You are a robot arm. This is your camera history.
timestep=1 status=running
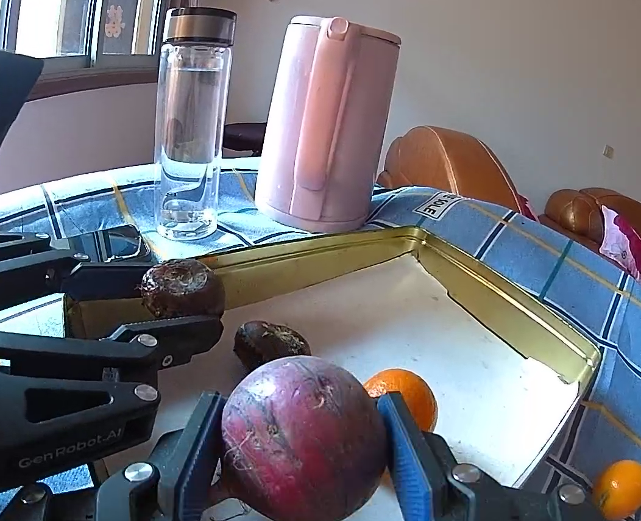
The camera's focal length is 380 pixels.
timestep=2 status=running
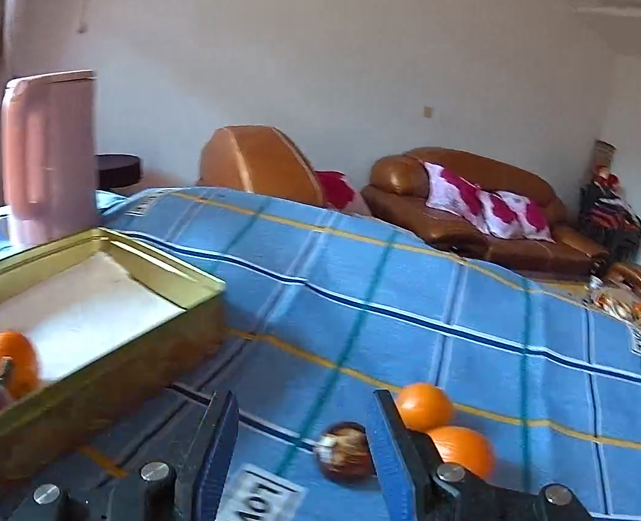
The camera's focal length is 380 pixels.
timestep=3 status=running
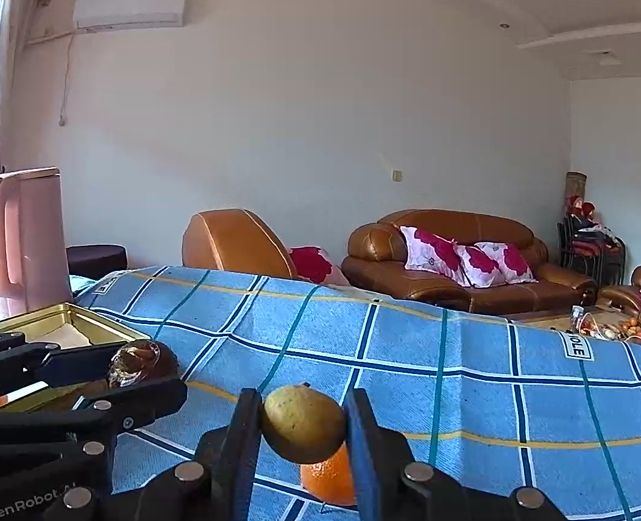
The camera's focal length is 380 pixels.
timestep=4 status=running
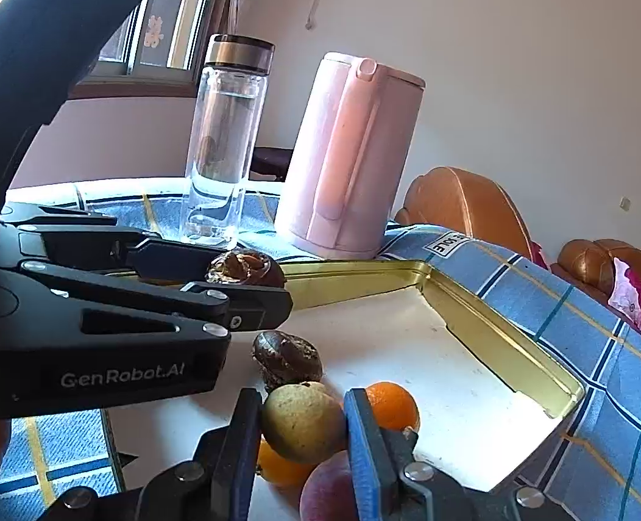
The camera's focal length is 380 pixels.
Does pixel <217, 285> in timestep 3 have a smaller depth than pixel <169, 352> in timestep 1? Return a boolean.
False
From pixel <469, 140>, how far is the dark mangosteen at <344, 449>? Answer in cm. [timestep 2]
320 cm
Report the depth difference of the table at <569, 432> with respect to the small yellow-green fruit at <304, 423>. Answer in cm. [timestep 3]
14 cm
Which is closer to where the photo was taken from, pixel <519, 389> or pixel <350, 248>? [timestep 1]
Pixel <519, 389>
